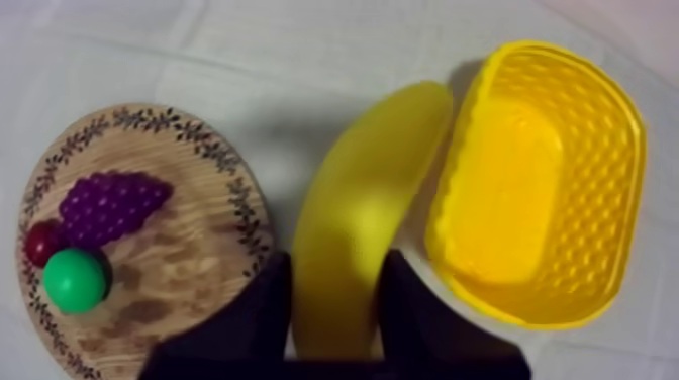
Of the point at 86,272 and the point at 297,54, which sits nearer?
the point at 86,272

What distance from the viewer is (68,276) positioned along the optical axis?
0.275 metres

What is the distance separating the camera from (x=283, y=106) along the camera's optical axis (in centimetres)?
35.3

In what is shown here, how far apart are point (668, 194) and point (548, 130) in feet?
0.719

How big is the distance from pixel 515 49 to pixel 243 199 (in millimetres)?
257

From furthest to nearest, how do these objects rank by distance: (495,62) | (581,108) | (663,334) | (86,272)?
1. (663,334)
2. (581,108)
3. (86,272)
4. (495,62)

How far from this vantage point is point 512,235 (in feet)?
1.198

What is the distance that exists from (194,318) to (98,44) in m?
0.305

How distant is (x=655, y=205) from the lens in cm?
38.5

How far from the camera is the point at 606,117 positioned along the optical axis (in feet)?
1.010

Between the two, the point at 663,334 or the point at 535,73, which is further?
the point at 663,334

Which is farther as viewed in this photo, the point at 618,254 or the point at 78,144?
the point at 78,144

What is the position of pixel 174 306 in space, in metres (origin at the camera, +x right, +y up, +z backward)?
(-0.166, -0.108, -0.332)

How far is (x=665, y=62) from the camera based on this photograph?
1.295 feet

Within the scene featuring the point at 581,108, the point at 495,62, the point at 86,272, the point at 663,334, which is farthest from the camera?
the point at 663,334

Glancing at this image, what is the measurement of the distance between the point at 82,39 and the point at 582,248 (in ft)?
1.841

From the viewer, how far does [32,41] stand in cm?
33.1

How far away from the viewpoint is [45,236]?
289 millimetres

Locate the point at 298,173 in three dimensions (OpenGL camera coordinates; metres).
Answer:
(-0.047, 0.017, -0.351)

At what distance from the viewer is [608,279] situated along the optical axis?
276 millimetres

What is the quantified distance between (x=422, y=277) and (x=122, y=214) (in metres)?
0.276

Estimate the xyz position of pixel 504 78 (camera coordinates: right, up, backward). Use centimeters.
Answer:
(14.0, 10.3, -32.7)

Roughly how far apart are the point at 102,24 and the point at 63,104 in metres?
0.097
